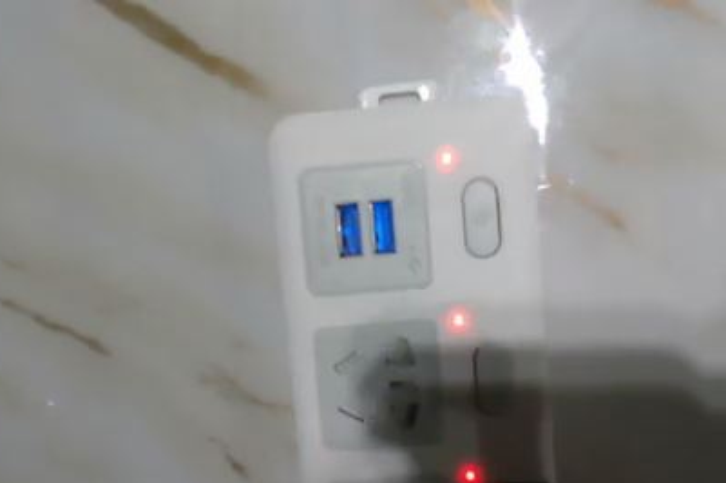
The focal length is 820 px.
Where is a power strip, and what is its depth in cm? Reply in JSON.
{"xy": [408, 170], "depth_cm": 21.4}
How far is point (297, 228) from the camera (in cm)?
21.8
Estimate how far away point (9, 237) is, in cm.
25.5
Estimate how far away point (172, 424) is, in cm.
25.8
